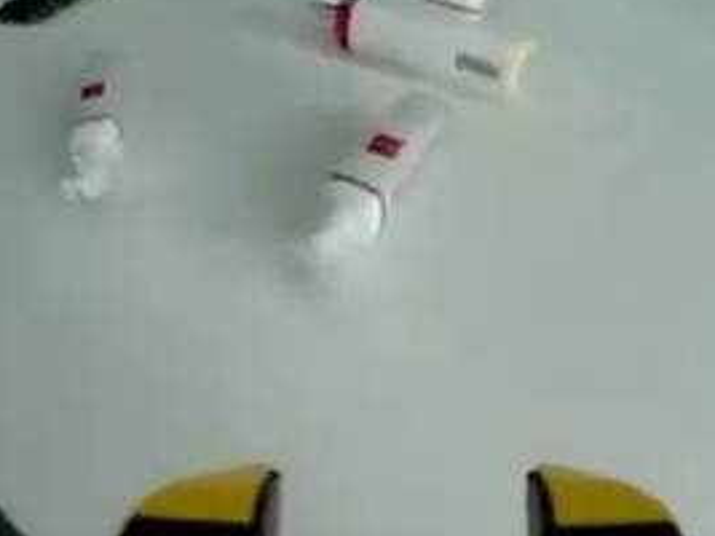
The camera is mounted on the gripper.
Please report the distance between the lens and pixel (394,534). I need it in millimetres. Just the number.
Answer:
173
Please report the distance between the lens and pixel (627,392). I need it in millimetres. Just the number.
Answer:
208
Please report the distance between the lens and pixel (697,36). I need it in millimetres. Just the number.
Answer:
440
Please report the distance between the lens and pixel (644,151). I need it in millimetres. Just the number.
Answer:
311
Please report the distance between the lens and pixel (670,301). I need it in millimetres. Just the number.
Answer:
238
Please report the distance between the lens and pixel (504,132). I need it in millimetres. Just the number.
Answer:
312
